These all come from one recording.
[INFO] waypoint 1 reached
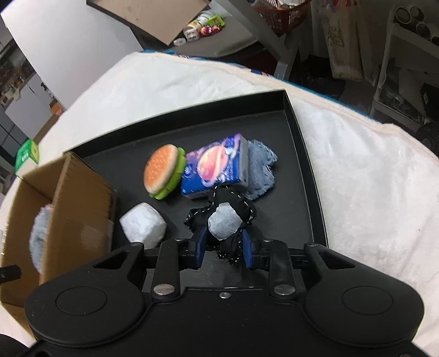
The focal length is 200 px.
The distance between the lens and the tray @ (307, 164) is 17.4 centimetres.
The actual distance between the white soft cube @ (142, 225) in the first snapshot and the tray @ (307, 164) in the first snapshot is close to 16.3 centimetres.
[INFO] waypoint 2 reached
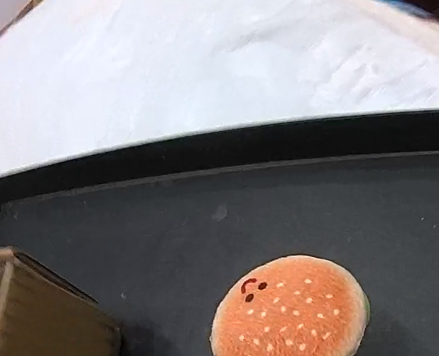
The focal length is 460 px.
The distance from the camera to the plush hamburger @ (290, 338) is 11.2 centimetres.
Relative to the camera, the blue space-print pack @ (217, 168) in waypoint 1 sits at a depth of 18.5 centimetres.
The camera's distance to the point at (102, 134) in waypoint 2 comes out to 37.0 centimetres.
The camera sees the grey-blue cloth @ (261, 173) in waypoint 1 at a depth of 19.4 centimetres.
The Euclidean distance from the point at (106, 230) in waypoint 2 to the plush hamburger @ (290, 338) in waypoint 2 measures 20.9 centimetres.
